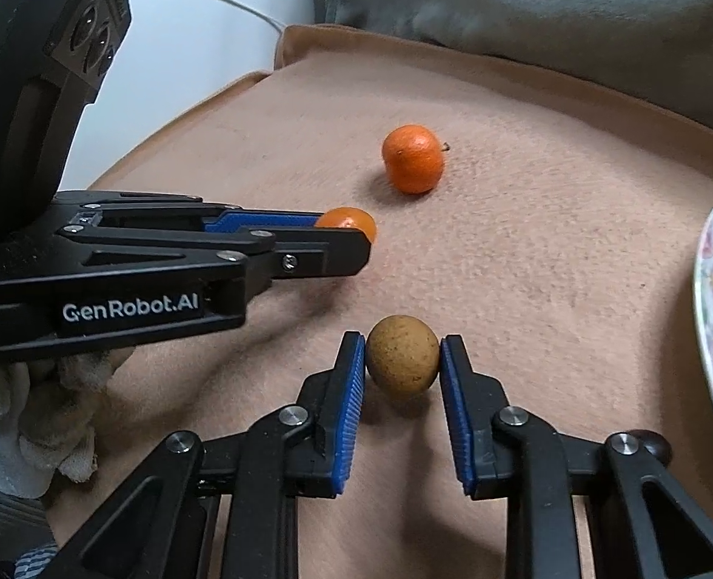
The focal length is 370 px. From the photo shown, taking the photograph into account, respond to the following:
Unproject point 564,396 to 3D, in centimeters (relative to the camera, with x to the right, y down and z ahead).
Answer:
(7.5, 4.2, 11.9)

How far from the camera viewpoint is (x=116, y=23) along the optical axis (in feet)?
0.302

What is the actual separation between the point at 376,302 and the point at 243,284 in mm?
85

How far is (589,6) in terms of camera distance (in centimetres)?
14.3

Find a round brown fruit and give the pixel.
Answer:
(402, 367)

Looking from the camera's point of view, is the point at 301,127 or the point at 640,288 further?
the point at 301,127

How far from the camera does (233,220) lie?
0.146 meters

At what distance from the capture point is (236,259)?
88 millimetres

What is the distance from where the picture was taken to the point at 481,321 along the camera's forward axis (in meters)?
0.146

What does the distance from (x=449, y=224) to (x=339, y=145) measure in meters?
0.106

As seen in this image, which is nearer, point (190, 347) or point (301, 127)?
point (190, 347)

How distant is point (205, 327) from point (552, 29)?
25.6 cm

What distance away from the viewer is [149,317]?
0.242 feet

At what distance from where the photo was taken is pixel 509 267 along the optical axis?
0.513ft

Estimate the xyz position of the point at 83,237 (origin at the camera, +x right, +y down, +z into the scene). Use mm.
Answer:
(-77, -12, 84)

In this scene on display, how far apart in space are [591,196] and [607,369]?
0.318ft

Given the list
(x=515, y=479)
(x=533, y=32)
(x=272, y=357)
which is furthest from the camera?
(x=533, y=32)

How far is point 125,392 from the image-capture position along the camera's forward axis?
164 mm
